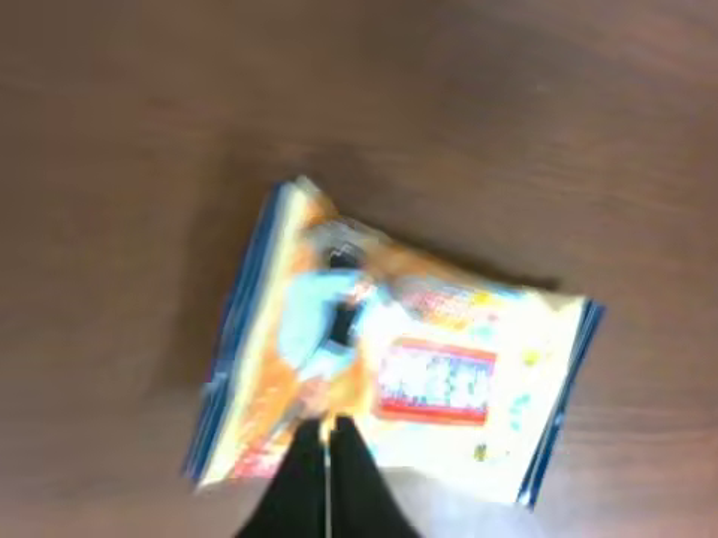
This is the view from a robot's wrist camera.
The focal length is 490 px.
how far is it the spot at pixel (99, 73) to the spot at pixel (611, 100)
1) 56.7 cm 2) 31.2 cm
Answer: 2
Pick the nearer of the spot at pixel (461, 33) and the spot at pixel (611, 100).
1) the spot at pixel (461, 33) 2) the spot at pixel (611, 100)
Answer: 1
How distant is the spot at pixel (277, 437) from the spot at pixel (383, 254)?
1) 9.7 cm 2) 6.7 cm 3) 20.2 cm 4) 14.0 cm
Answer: 1
